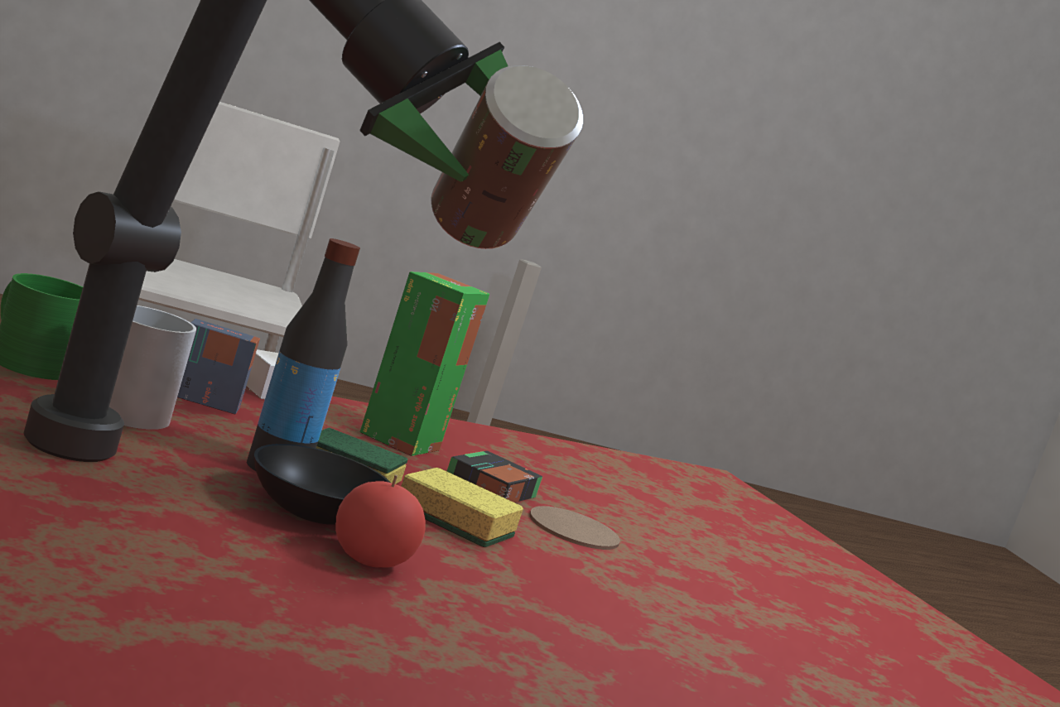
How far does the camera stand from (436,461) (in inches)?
58.91

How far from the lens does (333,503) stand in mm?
1144

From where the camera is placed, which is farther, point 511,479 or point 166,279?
point 166,279

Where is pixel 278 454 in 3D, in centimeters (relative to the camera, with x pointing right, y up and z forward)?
(-23.4, -9.4, 123.5)

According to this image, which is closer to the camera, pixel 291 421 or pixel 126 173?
pixel 126 173

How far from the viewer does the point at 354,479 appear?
1.26m

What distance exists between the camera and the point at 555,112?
2.753 feet

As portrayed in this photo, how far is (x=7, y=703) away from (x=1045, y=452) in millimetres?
5130

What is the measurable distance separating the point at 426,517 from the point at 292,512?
15.9 centimetres

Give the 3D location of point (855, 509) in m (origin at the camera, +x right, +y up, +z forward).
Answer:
(1.266, -0.607, 5.162)

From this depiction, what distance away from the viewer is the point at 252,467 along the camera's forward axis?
1.27 m

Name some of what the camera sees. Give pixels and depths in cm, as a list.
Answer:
- coaster (575,527): 140.6 cm
- sponge (464,507): 126.8 cm

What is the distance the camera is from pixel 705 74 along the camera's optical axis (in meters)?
4.58

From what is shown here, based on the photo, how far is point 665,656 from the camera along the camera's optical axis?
3.729 ft

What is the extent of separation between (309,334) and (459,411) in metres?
3.41

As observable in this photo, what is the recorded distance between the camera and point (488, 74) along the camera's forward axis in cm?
90.8

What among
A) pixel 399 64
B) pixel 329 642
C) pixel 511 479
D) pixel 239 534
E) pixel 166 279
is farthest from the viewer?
pixel 166 279

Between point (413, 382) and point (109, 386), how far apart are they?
40.4cm
